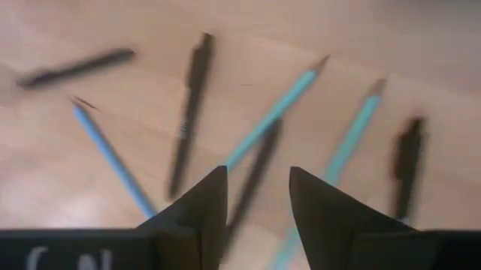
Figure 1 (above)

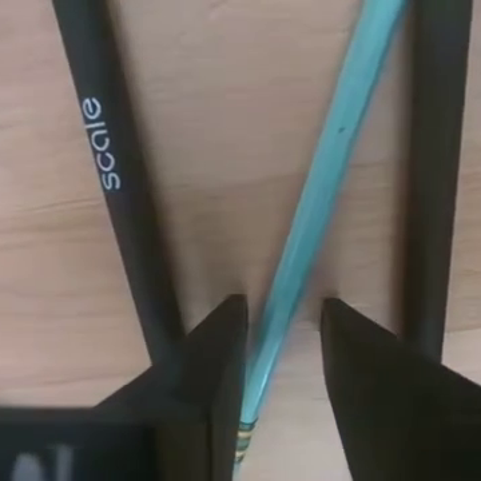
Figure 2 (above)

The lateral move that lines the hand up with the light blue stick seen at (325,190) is 0.007 metres to the right.
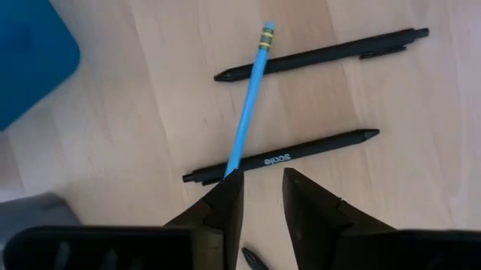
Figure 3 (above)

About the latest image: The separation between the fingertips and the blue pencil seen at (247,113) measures 0.079 metres.
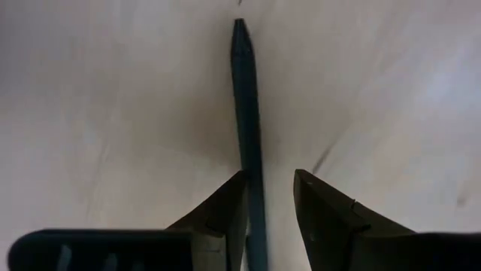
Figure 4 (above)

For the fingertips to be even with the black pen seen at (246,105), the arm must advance 0.008 metres.
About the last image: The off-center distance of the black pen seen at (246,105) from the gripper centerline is 0.008 metres to the left.
